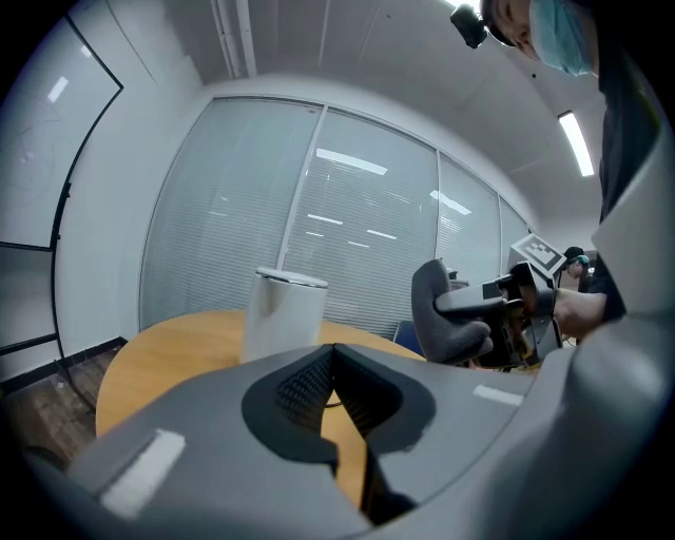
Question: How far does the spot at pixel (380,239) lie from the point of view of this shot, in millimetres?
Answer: 1012

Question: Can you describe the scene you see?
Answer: I'm looking past my gripper at a round table with a white cylindrical container on it, in a room with glass partition walls and blinds. A person wearing a face mask is on the right, near another gripper-like device, and someone else is further back. There is a whiteboard-like panel on the left.

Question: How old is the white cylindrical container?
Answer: I can't tell from the photo.

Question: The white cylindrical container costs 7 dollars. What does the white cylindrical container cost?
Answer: It costs 7 dollars.

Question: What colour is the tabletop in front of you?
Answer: Light wood brown.

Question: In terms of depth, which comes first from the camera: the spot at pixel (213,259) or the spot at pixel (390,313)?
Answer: spot at pixel (213,259)

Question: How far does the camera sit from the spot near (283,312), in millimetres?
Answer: 214

